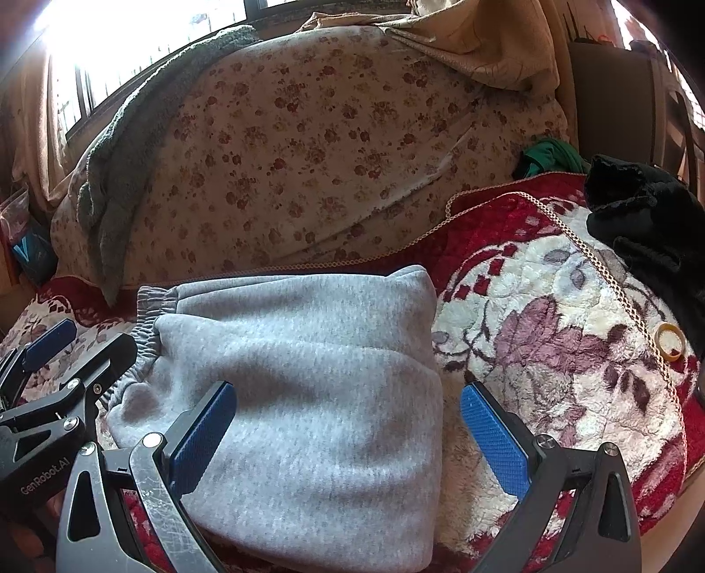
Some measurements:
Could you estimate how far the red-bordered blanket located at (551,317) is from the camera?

Roughly 8.6 inches

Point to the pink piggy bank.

Pink piggy bank not visible

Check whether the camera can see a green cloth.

Yes

